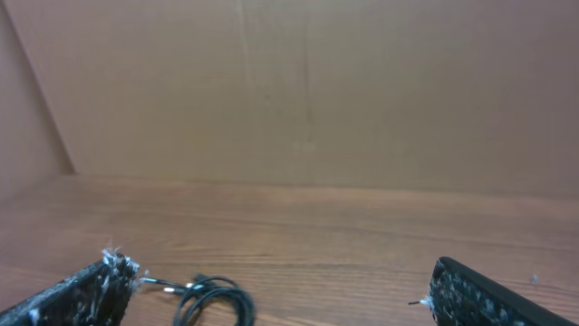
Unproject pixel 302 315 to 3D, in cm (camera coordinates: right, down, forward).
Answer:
(1.9, 21.7, 43.6)

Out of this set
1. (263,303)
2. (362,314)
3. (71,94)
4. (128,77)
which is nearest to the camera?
(362,314)

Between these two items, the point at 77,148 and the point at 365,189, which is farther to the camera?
the point at 77,148

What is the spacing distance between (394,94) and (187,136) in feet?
1.711

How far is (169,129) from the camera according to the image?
0.808m

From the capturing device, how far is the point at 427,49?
0.568 metres

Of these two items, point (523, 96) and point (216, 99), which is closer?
point (523, 96)

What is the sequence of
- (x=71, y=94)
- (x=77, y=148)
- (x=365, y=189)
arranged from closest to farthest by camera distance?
1. (x=365, y=189)
2. (x=71, y=94)
3. (x=77, y=148)

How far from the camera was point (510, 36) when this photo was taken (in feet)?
1.724

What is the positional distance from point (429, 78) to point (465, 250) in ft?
1.052

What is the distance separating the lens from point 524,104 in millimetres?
562

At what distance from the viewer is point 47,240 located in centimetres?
68.7

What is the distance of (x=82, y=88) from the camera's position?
84.0cm

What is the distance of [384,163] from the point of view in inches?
26.80

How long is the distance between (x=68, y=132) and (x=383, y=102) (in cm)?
93.0

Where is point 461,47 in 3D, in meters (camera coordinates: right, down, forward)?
(0.315, -0.211, 0.552)

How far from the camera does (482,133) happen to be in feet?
1.973

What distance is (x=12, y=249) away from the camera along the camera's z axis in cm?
67.4

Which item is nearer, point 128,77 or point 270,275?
point 270,275

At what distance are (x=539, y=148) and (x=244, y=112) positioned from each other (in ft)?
2.008

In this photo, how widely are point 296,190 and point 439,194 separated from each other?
0.318m

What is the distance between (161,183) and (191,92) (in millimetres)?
304

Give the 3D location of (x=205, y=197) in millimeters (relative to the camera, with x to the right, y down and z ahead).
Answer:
(-216, 87, 777)
